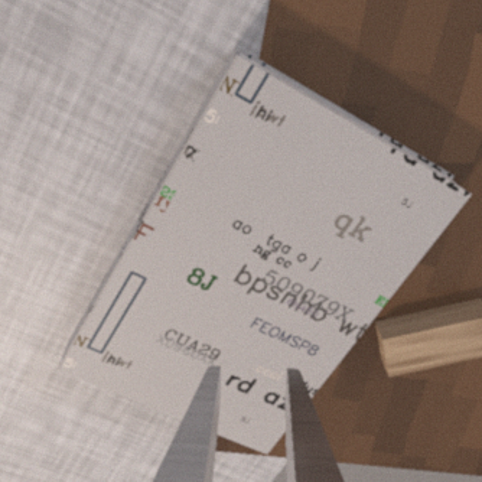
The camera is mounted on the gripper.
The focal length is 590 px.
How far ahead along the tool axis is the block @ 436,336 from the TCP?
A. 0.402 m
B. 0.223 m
B.
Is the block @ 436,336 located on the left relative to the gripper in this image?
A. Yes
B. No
B.
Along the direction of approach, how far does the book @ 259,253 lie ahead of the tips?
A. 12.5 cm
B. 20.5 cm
B.
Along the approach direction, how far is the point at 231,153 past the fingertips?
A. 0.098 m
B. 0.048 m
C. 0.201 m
C.
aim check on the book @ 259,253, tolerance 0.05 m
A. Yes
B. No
B.
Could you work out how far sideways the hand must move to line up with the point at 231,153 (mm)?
Left: 15 mm.
